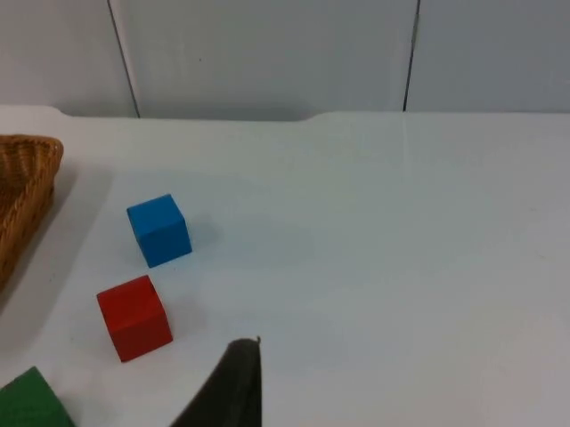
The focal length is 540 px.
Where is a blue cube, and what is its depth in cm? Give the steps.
Location: (160, 229)
Edge pixels: (149, 200), (171, 259)
Span in pixels = √((171 - 149)² + (259 - 200)²) = 63 px
Real span ≈ 6.7 cm
Distance from the camera = focal length · real span / span in pixels = 540 · 6.7 / 63 = 57.4 cm
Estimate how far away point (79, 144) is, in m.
0.759
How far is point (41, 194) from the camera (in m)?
0.602
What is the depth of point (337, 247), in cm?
59.7
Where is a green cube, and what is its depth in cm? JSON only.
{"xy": [31, 402], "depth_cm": 42.5}
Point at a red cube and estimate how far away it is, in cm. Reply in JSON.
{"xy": [134, 318], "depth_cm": 47.9}
